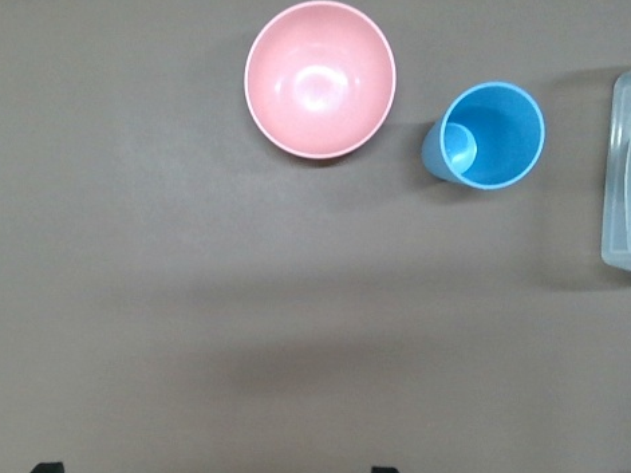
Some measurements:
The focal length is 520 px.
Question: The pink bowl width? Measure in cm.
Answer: About 13.4 cm.

